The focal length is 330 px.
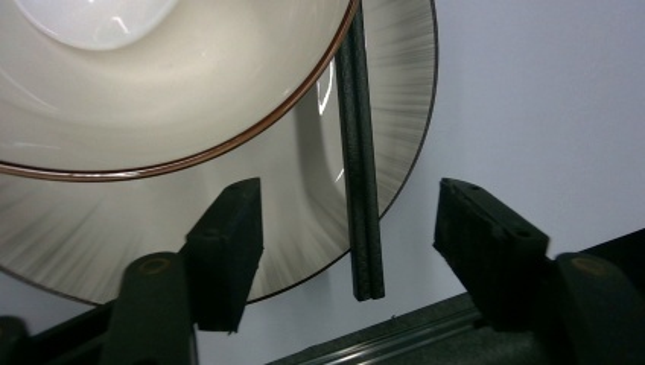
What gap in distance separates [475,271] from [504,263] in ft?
0.039

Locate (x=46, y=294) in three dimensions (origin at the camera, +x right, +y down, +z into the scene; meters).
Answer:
(-0.115, 0.047, 0.137)

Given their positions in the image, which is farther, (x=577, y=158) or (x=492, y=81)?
(x=577, y=158)

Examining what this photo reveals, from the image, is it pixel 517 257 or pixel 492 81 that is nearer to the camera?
pixel 517 257

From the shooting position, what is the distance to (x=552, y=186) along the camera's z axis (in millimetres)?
202

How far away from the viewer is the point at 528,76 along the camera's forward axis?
0.181 m

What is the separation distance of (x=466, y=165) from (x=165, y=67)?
0.153 meters

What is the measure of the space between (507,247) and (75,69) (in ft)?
0.439

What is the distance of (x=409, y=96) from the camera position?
13.7 cm

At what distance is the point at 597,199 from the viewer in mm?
214

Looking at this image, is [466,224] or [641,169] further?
[641,169]

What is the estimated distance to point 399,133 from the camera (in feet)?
0.461

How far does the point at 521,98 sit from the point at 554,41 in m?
0.036

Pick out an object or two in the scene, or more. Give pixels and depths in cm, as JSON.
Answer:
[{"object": "plate", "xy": [305, 198], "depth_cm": 14.8}, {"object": "bowl", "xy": [151, 92], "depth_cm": 11.5}]

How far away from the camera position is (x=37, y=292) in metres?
0.136

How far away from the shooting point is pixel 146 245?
5.14 inches

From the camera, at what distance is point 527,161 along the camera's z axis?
0.193 meters

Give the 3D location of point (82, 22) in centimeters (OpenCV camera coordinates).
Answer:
(-7.2, -4.8, 9.9)
